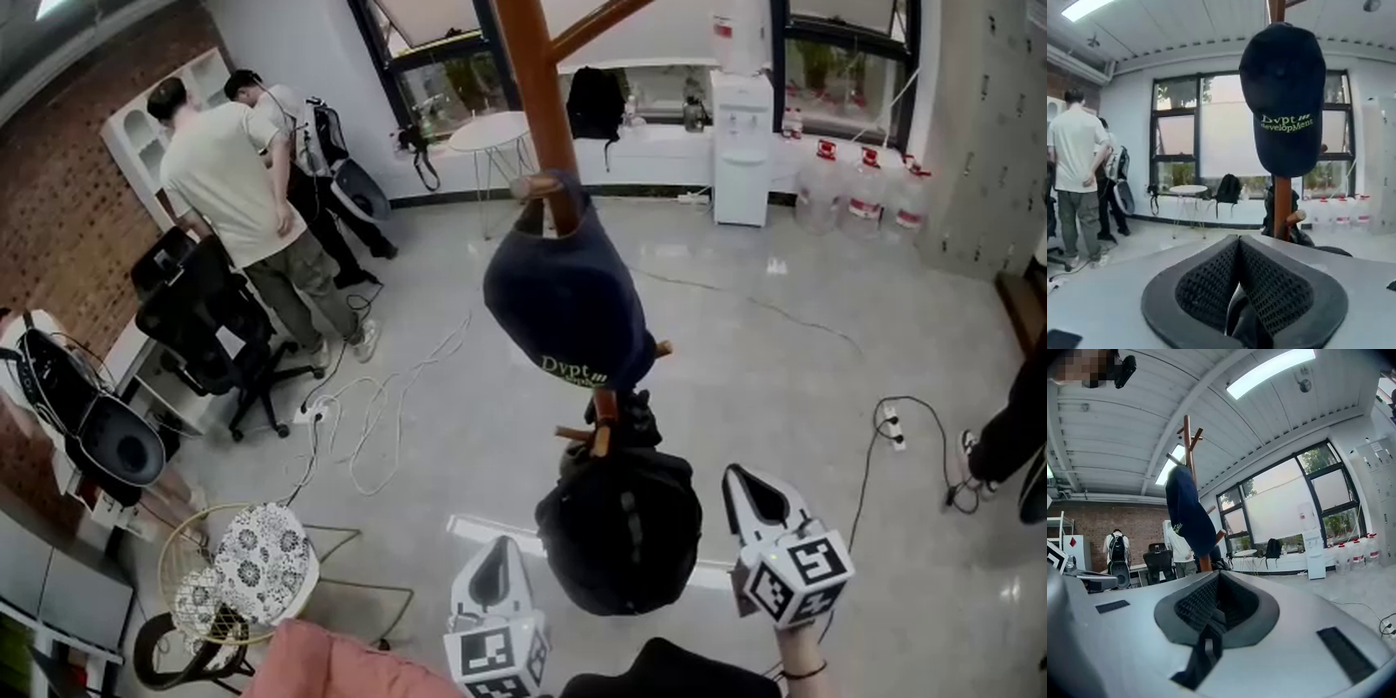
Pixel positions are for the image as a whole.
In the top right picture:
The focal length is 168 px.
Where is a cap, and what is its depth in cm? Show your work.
Location: (1282, 97)
Edge pixels: (1245, 100), (1324, 100)
Size in the image = 1324 − 1245 = 79 px
Physical size ≈ 12.8 cm
Depth = focal length × physical size / size in the image = 168 × 12.8 / 79 = 27.2 cm
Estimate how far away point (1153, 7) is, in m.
1.52
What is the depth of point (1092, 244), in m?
1.15
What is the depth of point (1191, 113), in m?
2.76
